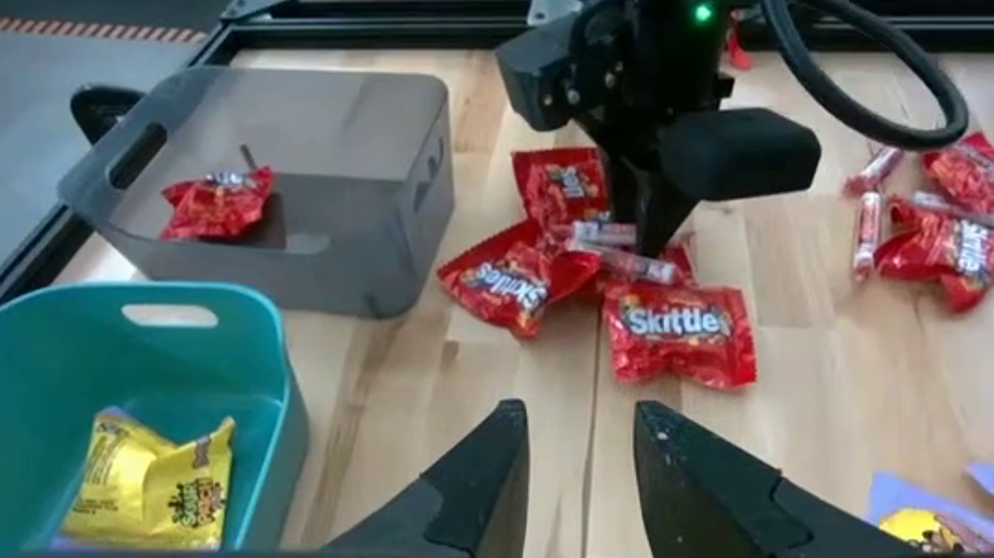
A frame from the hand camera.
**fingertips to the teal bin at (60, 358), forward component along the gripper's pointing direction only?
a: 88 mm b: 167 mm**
b

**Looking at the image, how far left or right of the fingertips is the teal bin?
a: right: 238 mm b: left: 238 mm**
b

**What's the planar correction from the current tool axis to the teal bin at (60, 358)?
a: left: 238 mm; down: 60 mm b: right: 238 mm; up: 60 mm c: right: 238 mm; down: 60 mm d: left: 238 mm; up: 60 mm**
a

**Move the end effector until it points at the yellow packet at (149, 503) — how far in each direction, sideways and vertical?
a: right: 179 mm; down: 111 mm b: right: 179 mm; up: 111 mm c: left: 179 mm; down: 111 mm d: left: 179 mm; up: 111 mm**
c

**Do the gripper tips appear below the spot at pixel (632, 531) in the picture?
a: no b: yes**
a

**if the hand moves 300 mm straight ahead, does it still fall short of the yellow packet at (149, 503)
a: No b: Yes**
a

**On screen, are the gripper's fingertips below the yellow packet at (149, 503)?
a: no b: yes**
a

